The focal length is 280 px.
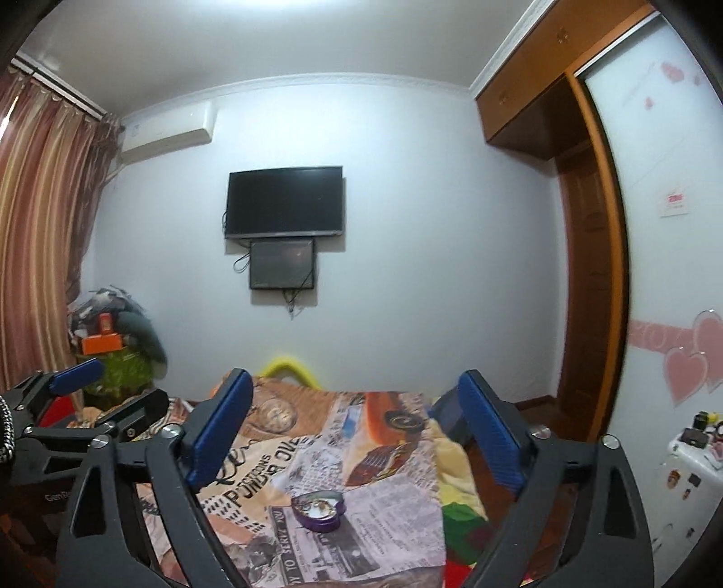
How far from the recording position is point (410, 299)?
1702 mm

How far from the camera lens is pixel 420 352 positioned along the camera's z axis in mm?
1724

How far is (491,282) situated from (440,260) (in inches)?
16.05

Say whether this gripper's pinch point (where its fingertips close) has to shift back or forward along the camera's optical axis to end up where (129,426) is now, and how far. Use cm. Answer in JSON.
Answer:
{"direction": "back", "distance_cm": 3.0}

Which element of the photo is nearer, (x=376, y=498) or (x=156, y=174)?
(x=376, y=498)

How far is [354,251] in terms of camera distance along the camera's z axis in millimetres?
1671

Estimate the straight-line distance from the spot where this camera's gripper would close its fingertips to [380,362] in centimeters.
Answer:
163.2

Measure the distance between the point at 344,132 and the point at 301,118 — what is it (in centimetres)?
32.4

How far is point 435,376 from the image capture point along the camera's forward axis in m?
1.741

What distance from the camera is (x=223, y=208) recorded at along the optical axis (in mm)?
1614

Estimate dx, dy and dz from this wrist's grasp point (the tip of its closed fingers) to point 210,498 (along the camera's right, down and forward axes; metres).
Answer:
(-0.256, 0.320, 0.227)

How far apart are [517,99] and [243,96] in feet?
6.210

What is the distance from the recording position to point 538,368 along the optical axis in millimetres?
1798

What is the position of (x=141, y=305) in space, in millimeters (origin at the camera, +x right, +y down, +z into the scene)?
(-1526, 41, 1596)

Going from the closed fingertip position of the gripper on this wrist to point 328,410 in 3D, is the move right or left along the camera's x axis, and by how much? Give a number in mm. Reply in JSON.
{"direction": "left", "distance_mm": 91}

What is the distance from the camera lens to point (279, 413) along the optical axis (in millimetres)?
836

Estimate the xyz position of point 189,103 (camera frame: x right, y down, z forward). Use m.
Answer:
(-1.318, -1.576, 1.537)

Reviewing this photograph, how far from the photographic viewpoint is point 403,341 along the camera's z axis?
1.714 m

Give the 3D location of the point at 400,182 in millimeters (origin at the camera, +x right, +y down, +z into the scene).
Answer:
(304, -744, 1663)

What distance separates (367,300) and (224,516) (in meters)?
1.437

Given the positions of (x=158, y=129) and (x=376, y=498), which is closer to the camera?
(x=376, y=498)

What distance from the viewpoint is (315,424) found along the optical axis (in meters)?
0.816

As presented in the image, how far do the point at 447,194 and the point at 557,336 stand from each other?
1416 millimetres

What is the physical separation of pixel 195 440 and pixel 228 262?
174.3cm
